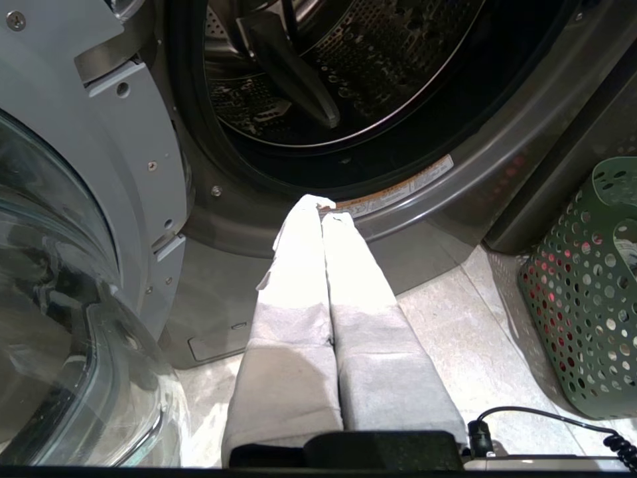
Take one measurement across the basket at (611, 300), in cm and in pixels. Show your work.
Physical size ≈ 41.7 cm
Endpoints: (611, 159), (611, 417)
Apparent size = 417 − 159 = 258 px
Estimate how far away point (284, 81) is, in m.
0.847
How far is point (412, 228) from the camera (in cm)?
65.3
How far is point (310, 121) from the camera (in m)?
0.780
